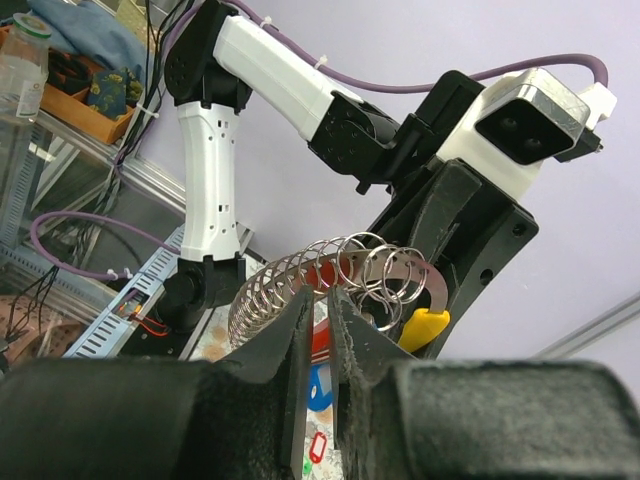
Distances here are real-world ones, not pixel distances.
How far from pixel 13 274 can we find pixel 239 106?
0.670 metres

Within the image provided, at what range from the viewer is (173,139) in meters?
0.759

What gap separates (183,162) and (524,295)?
77.1cm

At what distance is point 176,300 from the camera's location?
20.29 inches

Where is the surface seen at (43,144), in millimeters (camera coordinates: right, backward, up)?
(-545, -752, 195)

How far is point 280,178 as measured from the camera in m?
0.779

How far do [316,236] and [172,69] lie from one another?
45.5 centimetres

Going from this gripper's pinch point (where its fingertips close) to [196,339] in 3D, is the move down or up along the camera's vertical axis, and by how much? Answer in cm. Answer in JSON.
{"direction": "down", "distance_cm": 12.3}

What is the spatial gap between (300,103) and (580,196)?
608 mm

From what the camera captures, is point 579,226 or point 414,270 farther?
point 579,226

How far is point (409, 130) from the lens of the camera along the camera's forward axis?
30.9 centimetres

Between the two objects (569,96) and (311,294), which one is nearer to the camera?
(311,294)

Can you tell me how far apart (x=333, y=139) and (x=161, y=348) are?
1.246 ft

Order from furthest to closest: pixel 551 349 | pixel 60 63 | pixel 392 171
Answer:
pixel 551 349 → pixel 60 63 → pixel 392 171

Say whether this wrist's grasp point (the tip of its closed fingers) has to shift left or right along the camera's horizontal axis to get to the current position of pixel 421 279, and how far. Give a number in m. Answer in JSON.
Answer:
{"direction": "right", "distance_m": 0.041}

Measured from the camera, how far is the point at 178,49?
0.446m

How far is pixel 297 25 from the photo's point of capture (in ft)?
2.084

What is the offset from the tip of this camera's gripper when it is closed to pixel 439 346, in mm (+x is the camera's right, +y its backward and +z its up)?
(62, -56, -35)

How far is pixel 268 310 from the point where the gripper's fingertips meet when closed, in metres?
0.039

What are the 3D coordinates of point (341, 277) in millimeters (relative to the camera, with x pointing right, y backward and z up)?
(7, -156, -13)

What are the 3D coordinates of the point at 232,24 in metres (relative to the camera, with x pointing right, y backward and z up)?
(-0.095, -0.406, 0.230)

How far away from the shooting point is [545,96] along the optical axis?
0.193m

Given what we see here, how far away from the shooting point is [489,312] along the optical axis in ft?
2.895

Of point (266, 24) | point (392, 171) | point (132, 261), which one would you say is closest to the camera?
point (392, 171)

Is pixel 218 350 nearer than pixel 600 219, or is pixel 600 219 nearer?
pixel 218 350

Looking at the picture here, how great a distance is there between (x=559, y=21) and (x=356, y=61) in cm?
31.0

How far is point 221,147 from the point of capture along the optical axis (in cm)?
48.2
